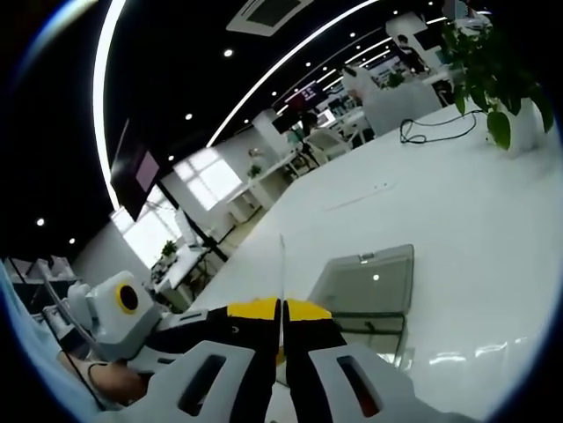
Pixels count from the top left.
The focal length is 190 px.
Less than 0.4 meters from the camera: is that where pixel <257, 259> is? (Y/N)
N
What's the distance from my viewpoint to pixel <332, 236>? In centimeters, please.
about 45.3 centimeters
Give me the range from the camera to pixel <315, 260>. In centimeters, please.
about 42.0 centimeters
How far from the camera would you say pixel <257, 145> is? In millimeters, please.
about 5936 millimeters
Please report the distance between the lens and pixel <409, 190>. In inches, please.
about 14.5 inches
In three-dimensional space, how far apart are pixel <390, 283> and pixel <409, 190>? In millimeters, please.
about 268 millimeters
